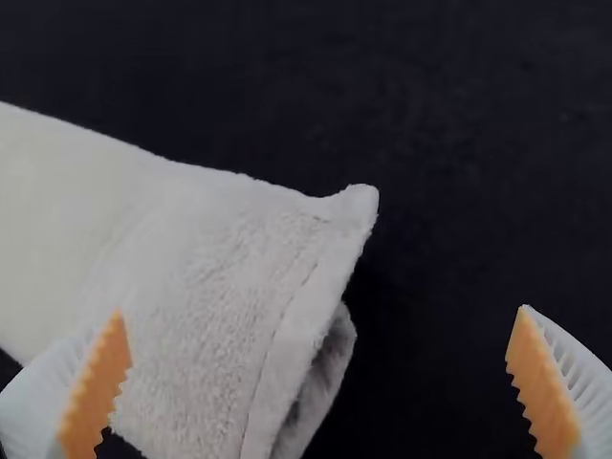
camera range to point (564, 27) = 180mm
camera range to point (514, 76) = 178mm
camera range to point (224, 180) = 172mm
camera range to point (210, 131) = 207mm
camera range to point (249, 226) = 159mm
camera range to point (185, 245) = 162mm
